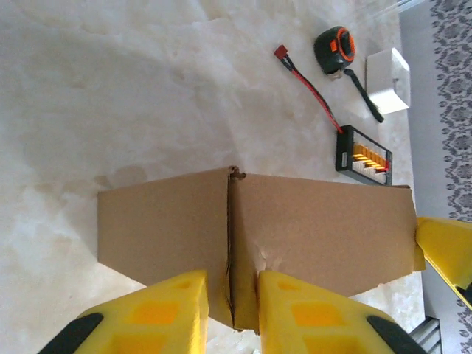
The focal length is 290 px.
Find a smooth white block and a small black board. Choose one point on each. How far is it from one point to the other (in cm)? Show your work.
Smooth white block: pixel (389, 80), depth ~ 46.0 cm
Small black board: pixel (363, 155), depth ~ 40.8 cm
Difference in the image plane ~ 14.0 cm
Depth difference = 46.0 - 40.8 = 5.2 cm
Total distance = sqrt(difference in the image plane**2 + depth difference**2) = sqrt(14.0**2 + 5.2**2) = 14.9 cm
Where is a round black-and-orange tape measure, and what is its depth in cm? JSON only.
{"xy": [335, 48], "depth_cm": 37.1}
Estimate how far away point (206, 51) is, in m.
0.279
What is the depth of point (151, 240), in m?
0.137
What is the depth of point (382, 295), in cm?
46.7
